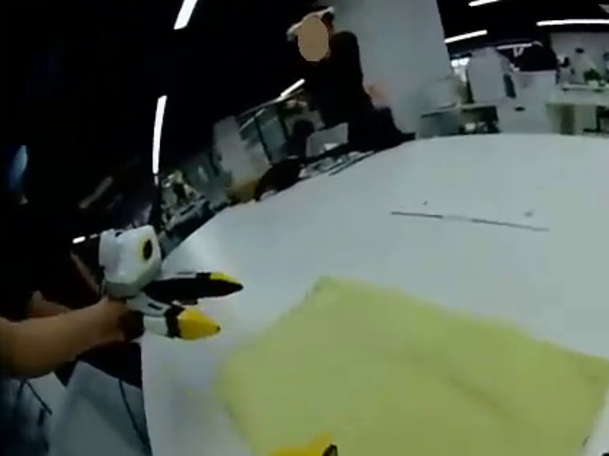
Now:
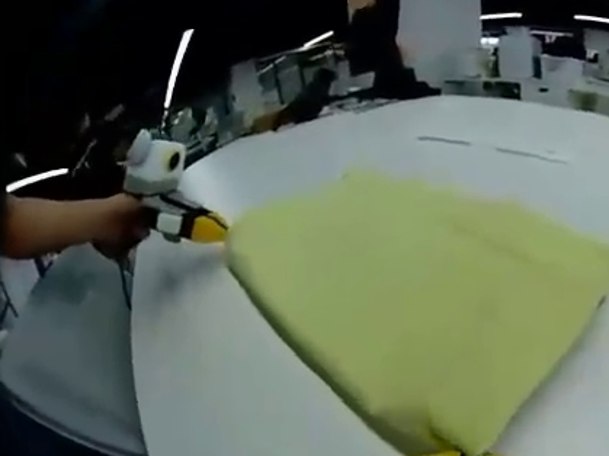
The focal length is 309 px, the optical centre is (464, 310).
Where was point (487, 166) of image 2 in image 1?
[461, 250]
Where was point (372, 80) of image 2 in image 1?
[346, 133]
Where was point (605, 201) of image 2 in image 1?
[589, 284]
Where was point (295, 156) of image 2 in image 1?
[274, 243]
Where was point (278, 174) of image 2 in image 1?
[258, 272]
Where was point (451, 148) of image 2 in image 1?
[423, 226]
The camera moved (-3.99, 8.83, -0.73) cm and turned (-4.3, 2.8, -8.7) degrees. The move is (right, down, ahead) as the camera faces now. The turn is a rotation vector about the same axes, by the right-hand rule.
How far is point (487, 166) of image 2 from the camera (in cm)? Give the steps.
Match in image 1: (461, 250)
Lens distortion: too large to triangulate
Depth by eye ≈ 37.8 cm
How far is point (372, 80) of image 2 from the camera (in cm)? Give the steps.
Match in image 1: (346, 133)
Lens distortion: too large to triangulate
Depth by eye ≈ 125.0 cm
